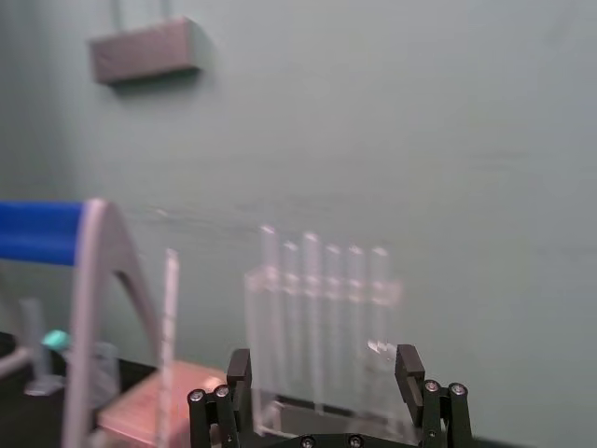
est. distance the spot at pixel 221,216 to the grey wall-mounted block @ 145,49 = 36.5 cm
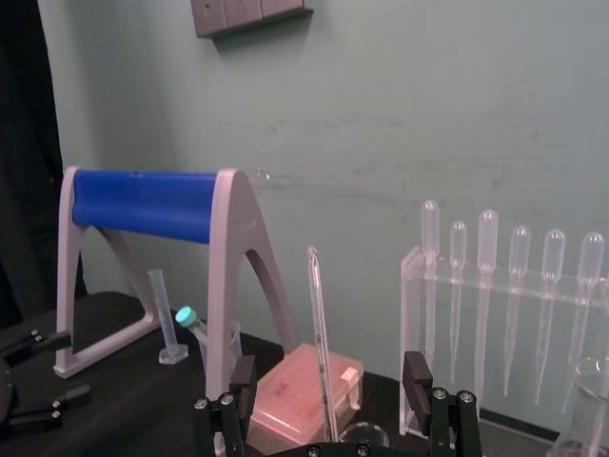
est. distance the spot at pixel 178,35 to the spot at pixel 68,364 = 69.8 cm
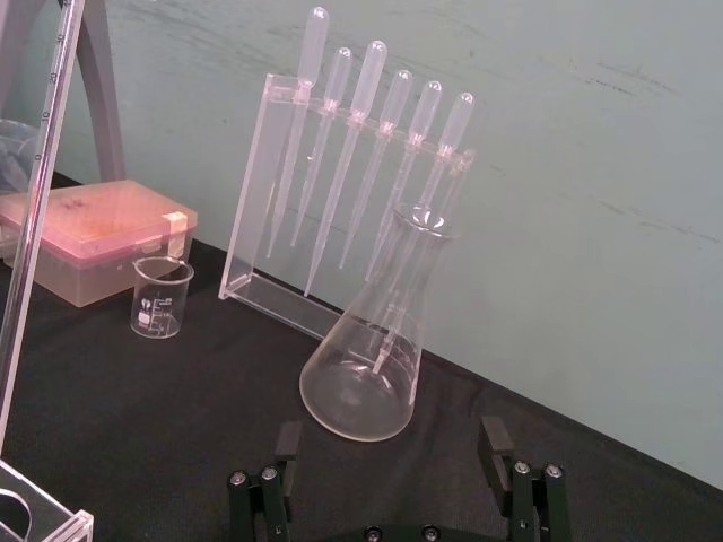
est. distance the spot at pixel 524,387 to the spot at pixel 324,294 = 34.0 cm
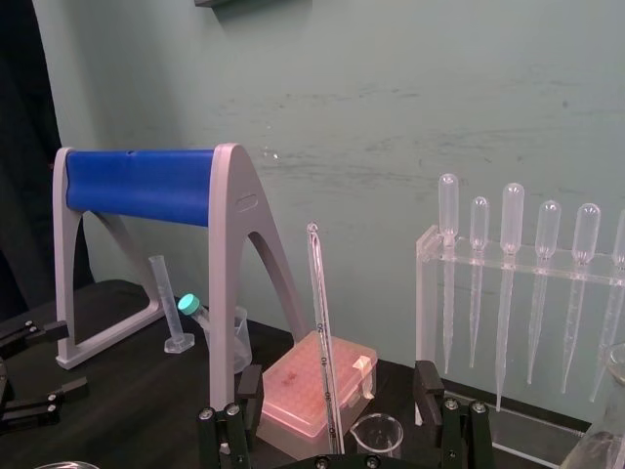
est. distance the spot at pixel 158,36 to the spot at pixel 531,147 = 78.9 cm
